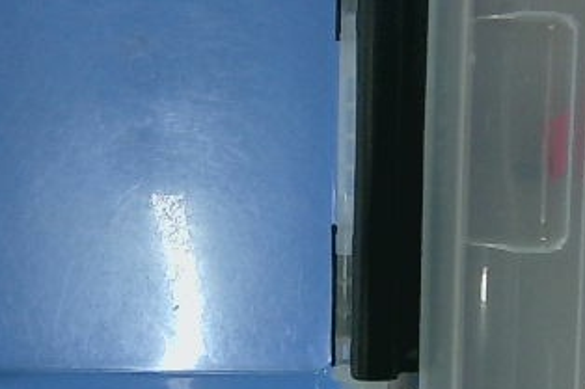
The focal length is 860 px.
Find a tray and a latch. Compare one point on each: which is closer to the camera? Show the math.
Tray: at (122, 93), depth ≈ 47.8 cm
Latch: at (380, 131), depth ≈ 30.7 cm
Compare the depths: 30.7 < 47.8
Closer: latch
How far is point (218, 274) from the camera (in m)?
0.487
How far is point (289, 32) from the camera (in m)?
0.474
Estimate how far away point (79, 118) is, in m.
0.479
